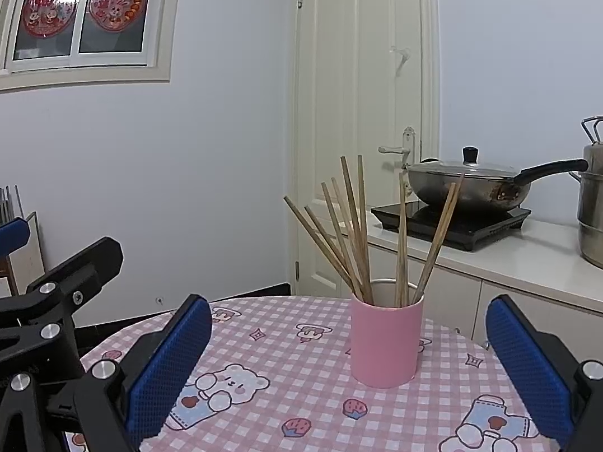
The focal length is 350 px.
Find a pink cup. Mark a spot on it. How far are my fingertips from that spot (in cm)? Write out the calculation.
Where the fingertips would meet: pixel (350, 295), depth ≈ 12.9 cm
Pink cup: pixel (384, 334), depth ≈ 34.0 cm
Forward = object depth - fingertip depth = 34.0 - 12.9 = 21.1 cm
Right of the fingertips ≈ 3.8 cm
Down from the fingertips ≈ 10.2 cm
Straight-line distance = √(forward² + right² + down²) = √(21.1² + 3.8² + 10.2²) = 23.7 cm
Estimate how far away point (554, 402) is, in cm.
6.5
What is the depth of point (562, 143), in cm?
83.3
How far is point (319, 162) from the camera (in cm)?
169.3
